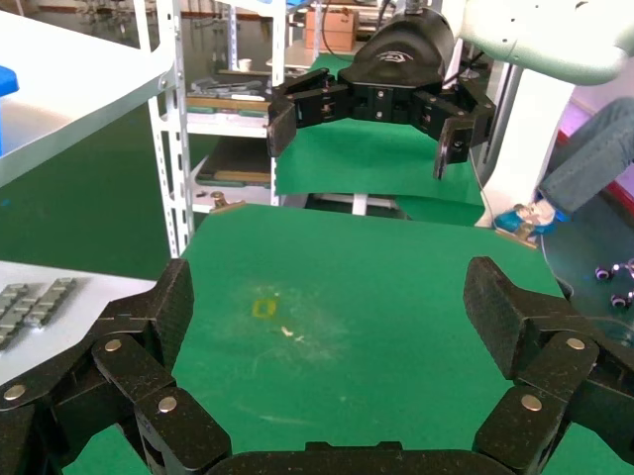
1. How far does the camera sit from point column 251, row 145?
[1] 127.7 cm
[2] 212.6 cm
[2]
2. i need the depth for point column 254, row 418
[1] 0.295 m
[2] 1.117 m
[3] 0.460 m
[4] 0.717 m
[3]
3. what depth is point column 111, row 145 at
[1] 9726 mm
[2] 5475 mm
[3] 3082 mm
[3]
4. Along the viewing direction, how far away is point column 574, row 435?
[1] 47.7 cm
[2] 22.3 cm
[1]
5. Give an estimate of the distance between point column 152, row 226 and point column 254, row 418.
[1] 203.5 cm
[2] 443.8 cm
[1]
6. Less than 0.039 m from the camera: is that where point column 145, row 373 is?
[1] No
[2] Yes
[1]
